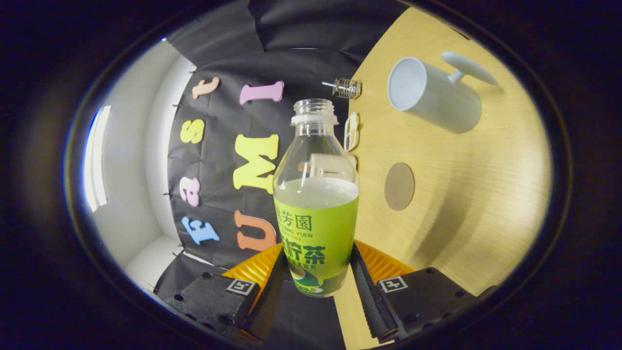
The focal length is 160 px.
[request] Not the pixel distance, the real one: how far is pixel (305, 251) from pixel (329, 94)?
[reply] ~0.859m
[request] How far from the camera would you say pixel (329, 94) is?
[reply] ~0.731m
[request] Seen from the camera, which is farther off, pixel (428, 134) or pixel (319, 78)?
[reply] pixel (319, 78)
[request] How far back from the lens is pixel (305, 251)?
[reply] ~0.101m
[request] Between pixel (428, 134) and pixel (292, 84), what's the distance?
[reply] ~0.788m
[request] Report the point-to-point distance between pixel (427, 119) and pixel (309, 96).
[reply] ~0.743m
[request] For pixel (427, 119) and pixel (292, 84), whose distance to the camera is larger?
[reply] pixel (292, 84)
